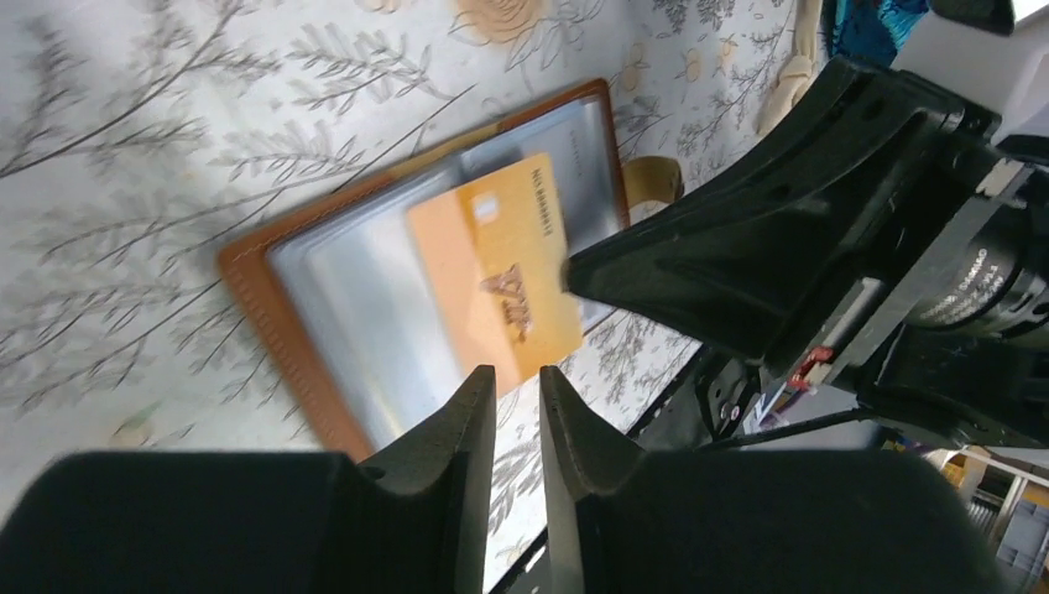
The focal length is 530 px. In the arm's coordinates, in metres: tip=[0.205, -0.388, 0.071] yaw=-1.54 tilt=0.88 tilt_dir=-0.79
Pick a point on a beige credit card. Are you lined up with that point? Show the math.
Beige credit card: pixel (486, 228)
Spot straight below the gripper: (432, 326)
Offset right in the image ≈ 0.020 m
Offset up in the image ≈ 0.032 m
Image right, in the arm's axes = (cos(yaw), sin(yaw)) = (cos(-1.54), sin(-1.54)) = (0.031, -1.000)
Image up, in the arm's axes = (-sin(yaw), cos(yaw)) = (1.000, 0.031)
Move = offset right · image right + offset up · image up = 0.020 · (0.031, -1.000) + 0.032 · (1.000, 0.031) = (0.033, -0.019) m
New position = tip + move = (0.205, -0.388) + (0.033, -0.019) = (0.238, -0.407) m
Distance to move = √(0.033² + (-0.019)²) = 0.038 m
Lined up (within 0.02 m)? 0.038 ≥ 0.02, so no
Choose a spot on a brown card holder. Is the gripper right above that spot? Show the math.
Brown card holder: pixel (245, 271)
Spot straight below the gripper: (432, 326)
Offset right in the image ≈ -0.053 m
Offset up in the image ≈ 0.028 m
Image right, in the arm's axes = (cos(yaw), sin(yaw)) = (cos(-1.54), sin(-1.54)) = (0.031, -1.000)
Image up, in the arm's axes = (-sin(yaw), cos(yaw)) = (1.000, 0.031)
Move = offset right · image right + offset up · image up = -0.053 · (0.031, -1.000) + 0.028 · (1.000, 0.031) = (0.026, 0.054) m
New position = tip + move = (0.205, -0.388) + (0.026, 0.054) = (0.231, -0.334) m
Distance to move = √(0.026² + 0.054²) = 0.060 m
Lined up (within 0.02 m)? 0.060 ≥ 0.02, so no
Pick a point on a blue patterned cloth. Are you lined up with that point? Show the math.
Blue patterned cloth: pixel (854, 40)
Spot straight below the gripper: (432, 326)
Offset right in the image ≈ 0.310 m
Offset up in the image ≈ 0.119 m
Image right, in the arm's axes = (cos(yaw), sin(yaw)) = (cos(-1.54), sin(-1.54)) = (0.031, -1.000)
Image up, in the arm's axes = (-sin(yaw), cos(yaw)) = (1.000, 0.031)
Move = offset right · image right + offset up · image up = 0.310 · (0.031, -1.000) + 0.119 · (1.000, 0.031) = (0.129, -0.306) m
New position = tip + move = (0.205, -0.388) + (0.129, -0.306) = (0.334, -0.694) m
Distance to move = √(0.129² + (-0.306)²) = 0.332 m
Lined up (within 0.02 m)? 0.332 ≥ 0.02, so no
